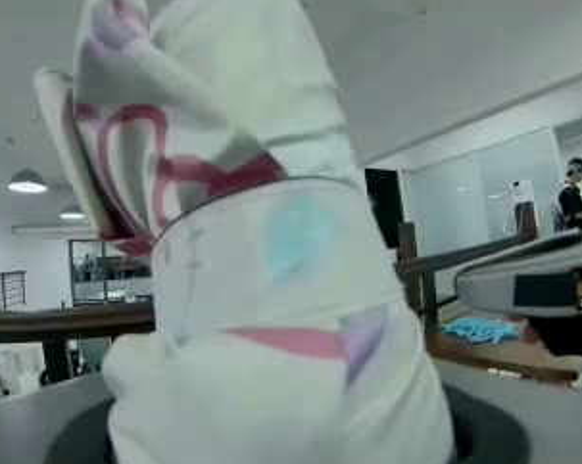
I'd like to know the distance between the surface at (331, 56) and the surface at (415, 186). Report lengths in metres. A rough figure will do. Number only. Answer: 2.9
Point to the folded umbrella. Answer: (248, 298)
